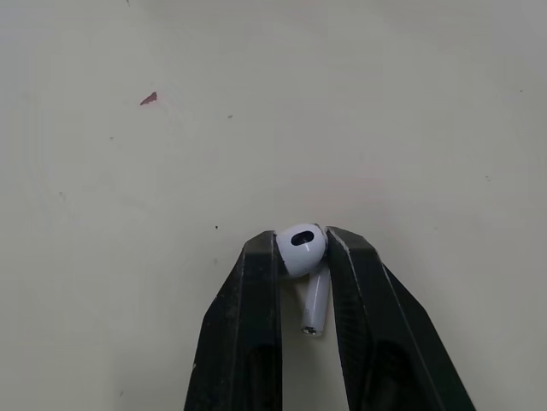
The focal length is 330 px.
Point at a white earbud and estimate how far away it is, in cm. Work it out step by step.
Position in the image: (302, 243)
Edge pixels: (297, 225), (324, 320)
Span in pixels = √((324 − 297)² + (320 − 225)²) = 99 px
True span ≈ 2.8 cm
Depth = focal length × true span / span in pixels = 330 × 2.8 / 99 = 9.3 cm
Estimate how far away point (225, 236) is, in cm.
10.3
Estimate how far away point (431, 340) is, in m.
0.062
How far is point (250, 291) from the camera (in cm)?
6.9
